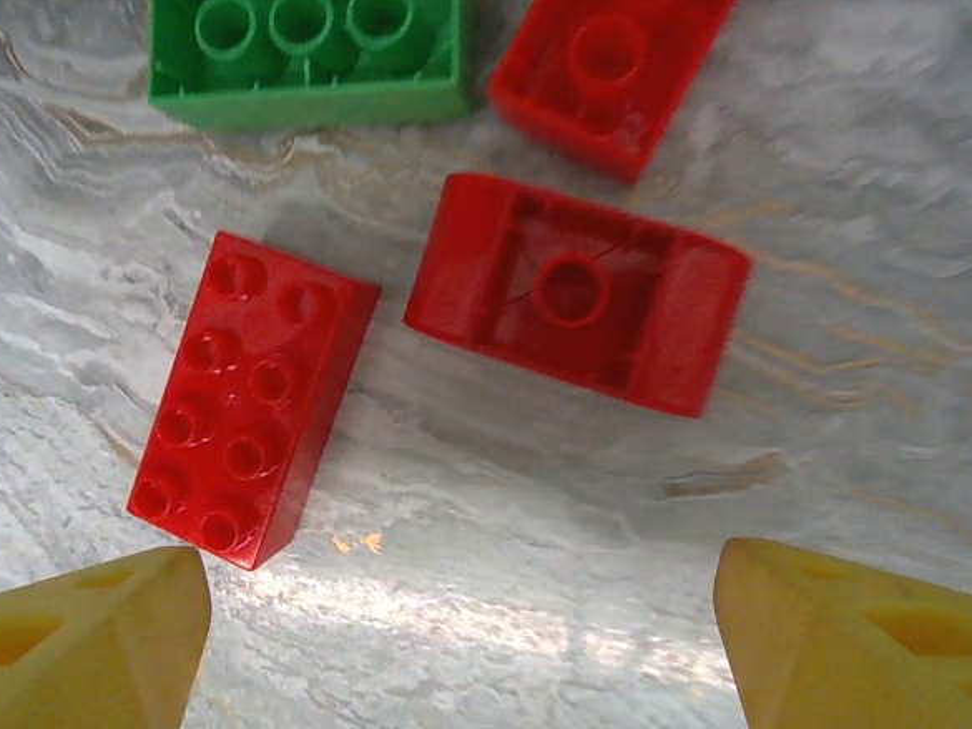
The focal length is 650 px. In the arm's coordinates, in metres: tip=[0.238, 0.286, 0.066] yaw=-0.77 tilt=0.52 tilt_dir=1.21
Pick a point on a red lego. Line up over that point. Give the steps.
Red lego: pixel (603, 60)
Where the gripper would land: (511, 501)
Error right in the image ~ 0.023 m
Error up in the image ~ 0.085 m
Image right, in the arm's axes = (cos(yaw), sin(yaw)) = (cos(-0.77), sin(-0.77)) = (0.718, -0.696)
Image up, in the arm's axes = (-sin(yaw), cos(yaw)) = (0.696, 0.718)
Move = error right * image right + error up * image up = 0.023 * (0.718, -0.696) + 0.085 * (0.696, 0.718) = (0.076, 0.045) m
Goal = tip + move = (0.238, 0.286) + (0.076, 0.045) = (0.314, 0.331) m
Length of the move = sqrt(0.076**2 + 0.045**2) = 0.088 m
Lined up to begin with (within 0.02 m)? 0.088 >= 0.02, so no
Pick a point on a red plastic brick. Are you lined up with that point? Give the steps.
Red plastic brick: pixel (278, 322)
Where the gripper would land: (511, 501)
Error right in the image ~ -0.042 m
Error up in the image ~ 0.039 m
Image right, in the arm's axes = (cos(yaw), sin(yaw)) = (cos(-0.77), sin(-0.77)) = (0.718, -0.696)
Image up, in the arm's axes = (-sin(yaw), cos(yaw)) = (0.696, 0.718)
Move = error right * image right + error up * image up = -0.042 * (0.718, -0.696) + 0.039 * (0.696, 0.718) = (-0.003, 0.057) m
Goal = tip + move = (0.238, 0.286) + (-0.003, 0.057) = (0.235, 0.343) m
Length of the move = sqrt((-0.003)**2 + 0.057**2) = 0.057 m
Lined up (within 0.02 m)? 0.057 >= 0.02, so no
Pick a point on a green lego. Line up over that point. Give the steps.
Green lego: pixel (318, 30)
Where the gripper would land: (511, 501)
Error right in the image ~ -0.034 m
Error up in the image ~ 0.098 m
Image right, in the arm's axes = (cos(yaw), sin(yaw)) = (cos(-0.77), sin(-0.77)) = (0.718, -0.696)
Image up, in the arm's axes = (-sin(yaw), cos(yaw)) = (0.696, 0.718)
Move = error right * image right + error up * image up = -0.034 * (0.718, -0.696) + 0.098 * (0.696, 0.718) = (0.044, 0.094) m
Goal = tip + move = (0.238, 0.286) + (0.044, 0.094) = (0.282, 0.380) m
Length of the move = sqrt(0.044**2 + 0.094**2) = 0.104 m
Lined up to begin with (within 0.02 m)? 0.104 >= 0.02, so no
